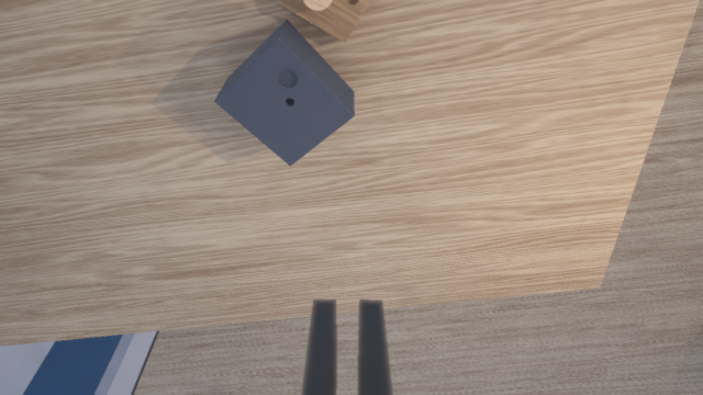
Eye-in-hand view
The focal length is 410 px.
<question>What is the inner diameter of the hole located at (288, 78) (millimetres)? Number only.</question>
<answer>17</answer>
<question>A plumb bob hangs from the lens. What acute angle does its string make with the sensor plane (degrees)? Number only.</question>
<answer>51</answer>
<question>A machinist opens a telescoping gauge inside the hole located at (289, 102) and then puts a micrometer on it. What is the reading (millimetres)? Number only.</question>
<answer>8</answer>
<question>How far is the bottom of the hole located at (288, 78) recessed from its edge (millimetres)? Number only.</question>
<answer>3</answer>
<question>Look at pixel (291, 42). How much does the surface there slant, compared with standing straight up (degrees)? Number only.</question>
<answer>1</answer>
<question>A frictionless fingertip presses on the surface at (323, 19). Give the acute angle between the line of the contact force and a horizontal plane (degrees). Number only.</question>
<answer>90</answer>
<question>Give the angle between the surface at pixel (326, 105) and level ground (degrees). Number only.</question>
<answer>0</answer>
